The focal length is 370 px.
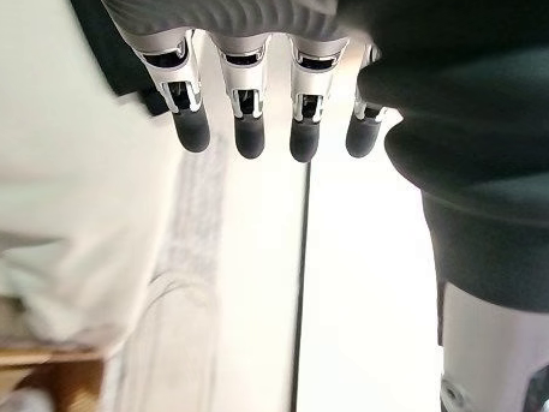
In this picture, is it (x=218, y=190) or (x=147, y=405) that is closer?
(x=147, y=405)

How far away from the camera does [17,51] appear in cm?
30.1

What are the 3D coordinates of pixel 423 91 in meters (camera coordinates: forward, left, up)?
(0.053, -0.020, 0.016)

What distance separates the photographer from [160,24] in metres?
0.092

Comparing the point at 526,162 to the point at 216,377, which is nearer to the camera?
the point at 526,162

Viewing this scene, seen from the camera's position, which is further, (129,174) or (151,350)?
(151,350)

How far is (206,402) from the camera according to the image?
1.213 metres

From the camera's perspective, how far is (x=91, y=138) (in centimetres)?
37.1

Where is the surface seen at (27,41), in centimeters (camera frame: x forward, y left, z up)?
(30.5, 19.7, 13.0)

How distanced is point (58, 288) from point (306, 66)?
0.452m

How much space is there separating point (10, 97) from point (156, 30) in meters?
0.280

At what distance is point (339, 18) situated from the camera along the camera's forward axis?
0.216 feet

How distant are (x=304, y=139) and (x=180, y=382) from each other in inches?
44.36

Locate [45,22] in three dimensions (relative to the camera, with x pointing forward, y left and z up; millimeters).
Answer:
(316, 188, 150)

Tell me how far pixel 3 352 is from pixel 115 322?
147 millimetres

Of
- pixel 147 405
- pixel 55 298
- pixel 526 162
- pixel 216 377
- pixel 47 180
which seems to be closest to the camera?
pixel 526 162

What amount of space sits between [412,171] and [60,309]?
0.549 meters

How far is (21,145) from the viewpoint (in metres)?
0.322

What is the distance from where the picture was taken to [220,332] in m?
1.327

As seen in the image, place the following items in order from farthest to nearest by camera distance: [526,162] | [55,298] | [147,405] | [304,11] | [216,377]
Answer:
[216,377] > [147,405] > [55,298] > [304,11] > [526,162]

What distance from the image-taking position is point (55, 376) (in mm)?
593

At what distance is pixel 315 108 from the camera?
15.5cm

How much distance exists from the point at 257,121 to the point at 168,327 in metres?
1.022
